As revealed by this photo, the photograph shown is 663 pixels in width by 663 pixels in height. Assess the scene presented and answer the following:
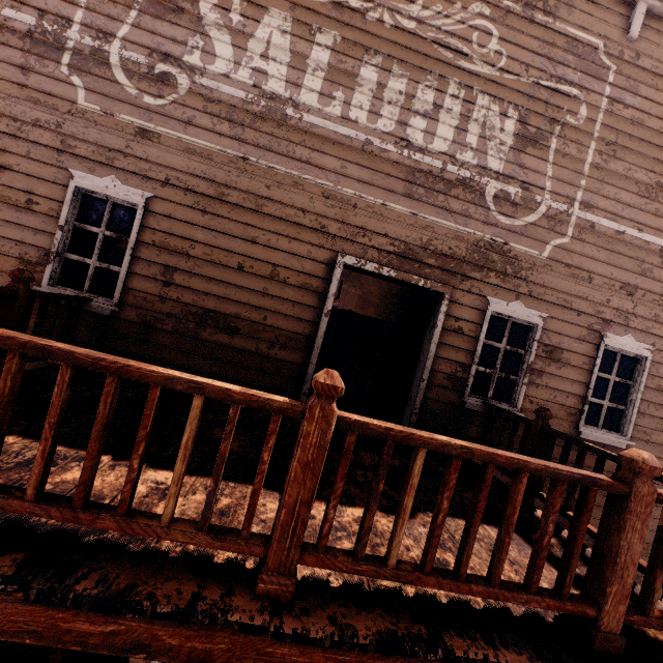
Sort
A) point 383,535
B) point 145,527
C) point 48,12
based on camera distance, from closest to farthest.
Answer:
point 145,527, point 383,535, point 48,12

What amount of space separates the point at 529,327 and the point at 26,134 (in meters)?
7.53

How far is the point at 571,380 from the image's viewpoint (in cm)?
527

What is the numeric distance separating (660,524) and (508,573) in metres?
0.98

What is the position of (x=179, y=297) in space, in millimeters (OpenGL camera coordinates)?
(-2071, 459, -4523)

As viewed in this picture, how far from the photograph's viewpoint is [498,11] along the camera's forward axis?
4.97 meters

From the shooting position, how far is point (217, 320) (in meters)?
4.59

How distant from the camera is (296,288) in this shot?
15.5 ft

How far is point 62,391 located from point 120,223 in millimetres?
12538

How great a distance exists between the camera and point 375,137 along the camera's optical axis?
479 cm

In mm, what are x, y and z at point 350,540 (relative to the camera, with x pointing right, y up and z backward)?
(130, -1411, -2240)

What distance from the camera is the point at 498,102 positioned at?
197 inches

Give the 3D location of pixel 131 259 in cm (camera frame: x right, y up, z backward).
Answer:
(-268, 96, -443)

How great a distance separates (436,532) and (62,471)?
231 cm

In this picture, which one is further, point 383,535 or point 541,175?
point 541,175

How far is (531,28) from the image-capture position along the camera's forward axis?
504cm

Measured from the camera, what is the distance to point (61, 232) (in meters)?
4.29

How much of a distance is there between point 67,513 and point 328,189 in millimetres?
4469

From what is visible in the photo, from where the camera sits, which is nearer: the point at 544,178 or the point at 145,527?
the point at 145,527

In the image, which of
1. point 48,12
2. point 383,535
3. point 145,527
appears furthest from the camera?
point 48,12

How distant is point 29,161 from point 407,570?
6062 mm

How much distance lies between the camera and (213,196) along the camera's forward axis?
14.9 feet

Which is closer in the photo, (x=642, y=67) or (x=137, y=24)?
(x=137, y=24)
